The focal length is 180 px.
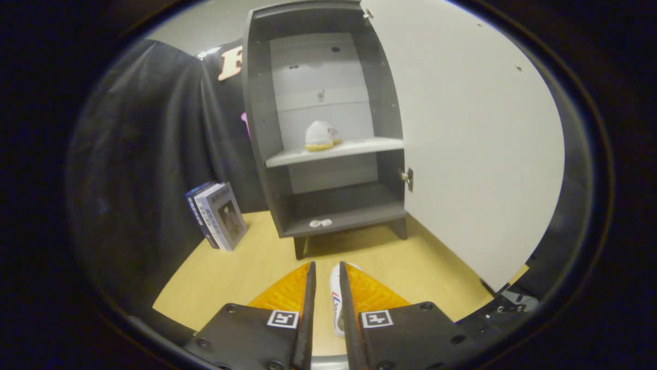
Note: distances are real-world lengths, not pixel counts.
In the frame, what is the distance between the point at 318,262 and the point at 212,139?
0.828 metres

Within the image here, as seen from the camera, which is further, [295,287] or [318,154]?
[318,154]

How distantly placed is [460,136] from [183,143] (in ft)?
3.468

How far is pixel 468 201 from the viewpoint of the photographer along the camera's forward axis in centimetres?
21.7

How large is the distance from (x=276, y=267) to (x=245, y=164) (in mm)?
598

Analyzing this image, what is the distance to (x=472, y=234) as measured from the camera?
209 mm

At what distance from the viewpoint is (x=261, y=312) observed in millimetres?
60

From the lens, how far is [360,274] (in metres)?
0.114

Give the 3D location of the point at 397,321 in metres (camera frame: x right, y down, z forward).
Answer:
(0.030, 0.068, 0.051)

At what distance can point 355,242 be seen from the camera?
0.524 metres

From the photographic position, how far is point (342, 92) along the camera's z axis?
0.579 metres

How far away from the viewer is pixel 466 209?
0.736 ft

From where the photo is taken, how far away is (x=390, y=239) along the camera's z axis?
19.81 inches

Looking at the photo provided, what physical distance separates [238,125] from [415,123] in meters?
0.796

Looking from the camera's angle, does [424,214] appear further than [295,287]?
Yes

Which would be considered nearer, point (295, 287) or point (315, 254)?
point (295, 287)

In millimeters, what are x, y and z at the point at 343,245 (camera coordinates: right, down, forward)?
(48, 211, 515)

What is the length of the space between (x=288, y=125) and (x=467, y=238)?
644mm

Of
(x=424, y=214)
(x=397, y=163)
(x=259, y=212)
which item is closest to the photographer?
(x=424, y=214)

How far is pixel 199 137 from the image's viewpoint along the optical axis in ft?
2.357

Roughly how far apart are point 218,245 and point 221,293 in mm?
246

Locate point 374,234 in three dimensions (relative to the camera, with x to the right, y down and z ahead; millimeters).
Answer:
(147, 184, 539)

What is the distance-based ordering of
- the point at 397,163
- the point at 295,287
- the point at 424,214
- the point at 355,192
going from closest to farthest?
the point at 295,287
the point at 424,214
the point at 397,163
the point at 355,192
